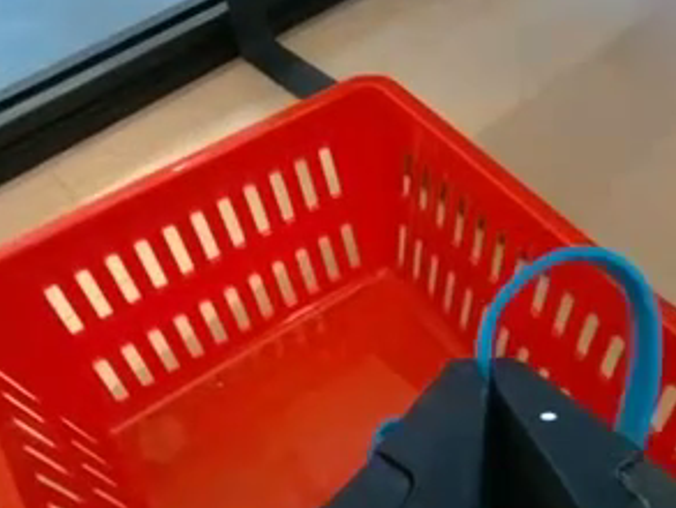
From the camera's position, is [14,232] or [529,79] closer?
[14,232]

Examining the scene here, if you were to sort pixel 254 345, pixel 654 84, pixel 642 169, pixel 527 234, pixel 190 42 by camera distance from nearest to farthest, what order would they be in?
1. pixel 527 234
2. pixel 254 345
3. pixel 642 169
4. pixel 654 84
5. pixel 190 42

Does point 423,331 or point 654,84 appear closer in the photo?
point 423,331

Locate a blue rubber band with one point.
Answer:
(591, 315)

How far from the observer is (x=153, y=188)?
170 mm

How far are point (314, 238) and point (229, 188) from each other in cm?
3.0

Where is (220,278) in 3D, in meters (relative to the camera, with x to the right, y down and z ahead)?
(-0.029, 0.006, 0.190)

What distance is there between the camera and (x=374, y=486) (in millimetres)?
68

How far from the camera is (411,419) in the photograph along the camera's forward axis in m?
0.084

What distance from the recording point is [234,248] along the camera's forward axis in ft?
0.616

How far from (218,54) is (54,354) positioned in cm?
15.4

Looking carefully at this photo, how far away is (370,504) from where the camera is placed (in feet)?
0.211

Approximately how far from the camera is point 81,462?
16.5cm

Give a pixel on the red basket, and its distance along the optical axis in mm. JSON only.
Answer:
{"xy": [194, 361], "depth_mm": 197}

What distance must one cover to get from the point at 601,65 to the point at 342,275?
13.6cm

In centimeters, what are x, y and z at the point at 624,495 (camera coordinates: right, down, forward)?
(2.5, 2.2, 6.4)

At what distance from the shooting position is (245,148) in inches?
6.99

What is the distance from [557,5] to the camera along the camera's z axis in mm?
298

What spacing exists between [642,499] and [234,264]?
13.9cm
